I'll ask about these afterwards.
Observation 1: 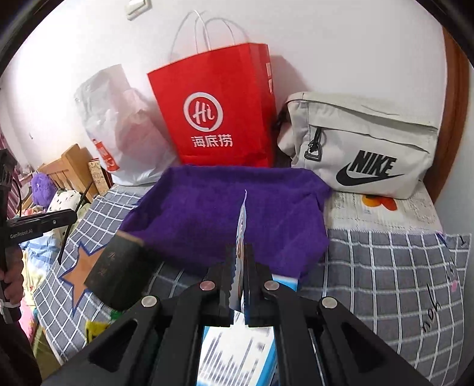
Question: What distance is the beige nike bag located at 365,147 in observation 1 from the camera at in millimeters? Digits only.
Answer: 254

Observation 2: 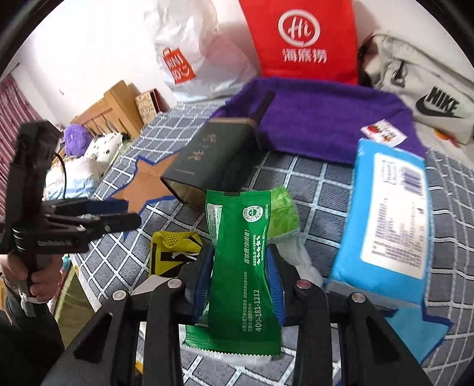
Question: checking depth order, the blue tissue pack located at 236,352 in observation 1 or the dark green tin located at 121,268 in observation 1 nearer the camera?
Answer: blue tissue pack

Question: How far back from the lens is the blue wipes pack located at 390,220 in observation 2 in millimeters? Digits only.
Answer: 111

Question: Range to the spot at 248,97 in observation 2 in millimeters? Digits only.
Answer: 355

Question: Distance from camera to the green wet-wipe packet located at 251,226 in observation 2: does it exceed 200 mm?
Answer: no

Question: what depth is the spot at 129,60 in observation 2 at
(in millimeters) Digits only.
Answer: 586

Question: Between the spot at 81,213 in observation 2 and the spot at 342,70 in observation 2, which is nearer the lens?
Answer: spot at 81,213 in observation 2

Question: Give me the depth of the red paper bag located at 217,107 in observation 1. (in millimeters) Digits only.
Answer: 317

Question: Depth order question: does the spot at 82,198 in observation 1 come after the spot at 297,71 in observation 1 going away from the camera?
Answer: yes

